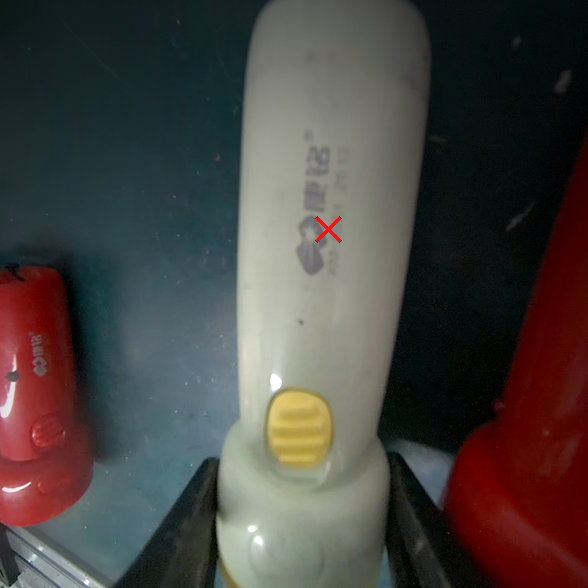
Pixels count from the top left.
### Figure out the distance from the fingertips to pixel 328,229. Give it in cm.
7.1 cm

